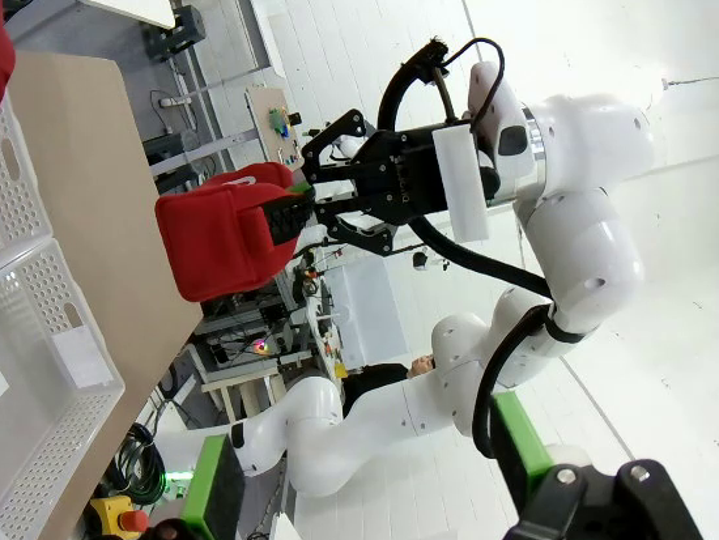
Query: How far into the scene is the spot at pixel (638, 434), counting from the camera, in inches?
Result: approximately 107.4 in
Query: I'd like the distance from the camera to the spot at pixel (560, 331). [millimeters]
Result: approximately 450 mm
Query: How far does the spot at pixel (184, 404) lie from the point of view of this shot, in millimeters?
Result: approximately 2487 mm
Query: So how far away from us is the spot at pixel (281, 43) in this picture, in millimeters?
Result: approximately 3493 mm
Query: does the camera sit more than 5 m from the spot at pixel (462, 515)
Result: no
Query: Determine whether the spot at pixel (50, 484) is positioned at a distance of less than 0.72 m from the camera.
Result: yes
